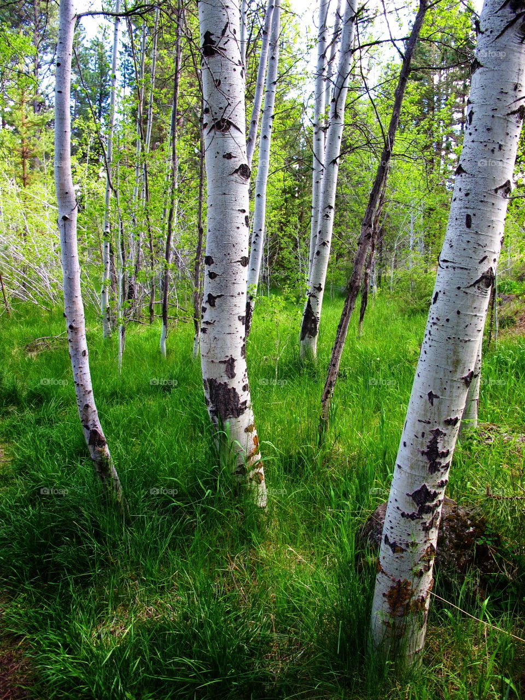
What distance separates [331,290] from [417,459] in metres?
14.5

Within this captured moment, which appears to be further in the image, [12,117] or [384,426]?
[12,117]

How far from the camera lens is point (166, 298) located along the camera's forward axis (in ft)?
19.5

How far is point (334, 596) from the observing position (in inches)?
72.7

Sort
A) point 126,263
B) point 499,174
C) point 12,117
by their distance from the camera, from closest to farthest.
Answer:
point 499,174, point 126,263, point 12,117

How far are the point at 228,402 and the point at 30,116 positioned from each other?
45.8ft

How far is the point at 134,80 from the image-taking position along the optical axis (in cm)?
630

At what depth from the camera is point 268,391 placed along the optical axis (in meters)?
4.45

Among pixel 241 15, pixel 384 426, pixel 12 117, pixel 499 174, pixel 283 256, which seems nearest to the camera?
pixel 499 174

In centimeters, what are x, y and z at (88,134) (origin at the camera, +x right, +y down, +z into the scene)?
(-328, -408, 700)

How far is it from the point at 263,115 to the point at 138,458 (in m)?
4.95

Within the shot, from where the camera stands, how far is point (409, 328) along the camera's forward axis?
735cm

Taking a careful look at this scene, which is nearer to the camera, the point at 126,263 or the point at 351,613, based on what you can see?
the point at 351,613

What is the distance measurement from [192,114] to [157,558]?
9.45 metres

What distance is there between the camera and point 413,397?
4.82 feet

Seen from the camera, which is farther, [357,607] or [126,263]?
[126,263]

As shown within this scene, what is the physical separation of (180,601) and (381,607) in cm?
103

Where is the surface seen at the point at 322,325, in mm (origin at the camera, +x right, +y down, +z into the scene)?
(1372, -565, 8414)

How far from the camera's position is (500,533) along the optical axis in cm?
212

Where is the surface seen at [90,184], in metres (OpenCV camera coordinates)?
(-4.15, -3.99, 8.95)

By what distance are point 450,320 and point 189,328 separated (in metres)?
7.08

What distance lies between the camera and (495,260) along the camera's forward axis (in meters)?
1.31

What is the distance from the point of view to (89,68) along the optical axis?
22.6 metres
